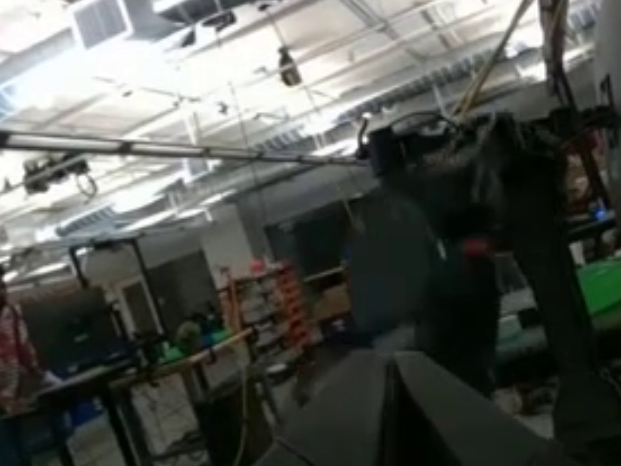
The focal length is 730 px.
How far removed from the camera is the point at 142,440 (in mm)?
4533

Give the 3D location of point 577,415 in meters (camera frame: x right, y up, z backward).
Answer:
(0.253, -0.173, -0.681)

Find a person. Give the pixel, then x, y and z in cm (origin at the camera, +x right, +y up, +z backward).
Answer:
(1,383), at (-175.2, -85.5, -412.0)

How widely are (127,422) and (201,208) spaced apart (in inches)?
63.07

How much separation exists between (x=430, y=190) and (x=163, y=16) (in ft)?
12.11

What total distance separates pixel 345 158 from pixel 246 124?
0.76 metres

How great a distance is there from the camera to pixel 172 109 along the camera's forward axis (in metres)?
5.32

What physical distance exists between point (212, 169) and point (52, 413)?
2046 millimetres

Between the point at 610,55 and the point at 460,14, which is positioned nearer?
the point at 610,55

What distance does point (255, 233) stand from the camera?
529.7 centimetres

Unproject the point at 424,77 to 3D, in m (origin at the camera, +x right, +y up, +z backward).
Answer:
(0.836, 1.136, -5.378)

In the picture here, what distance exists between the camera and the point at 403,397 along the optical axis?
0.292 ft

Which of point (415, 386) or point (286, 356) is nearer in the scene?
point (415, 386)

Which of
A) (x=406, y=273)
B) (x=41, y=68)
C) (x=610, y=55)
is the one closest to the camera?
(x=406, y=273)

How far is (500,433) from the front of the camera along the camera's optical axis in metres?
0.07

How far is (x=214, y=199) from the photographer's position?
17.506ft

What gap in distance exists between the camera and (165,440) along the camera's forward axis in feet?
15.24

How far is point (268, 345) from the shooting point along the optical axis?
5.07 m
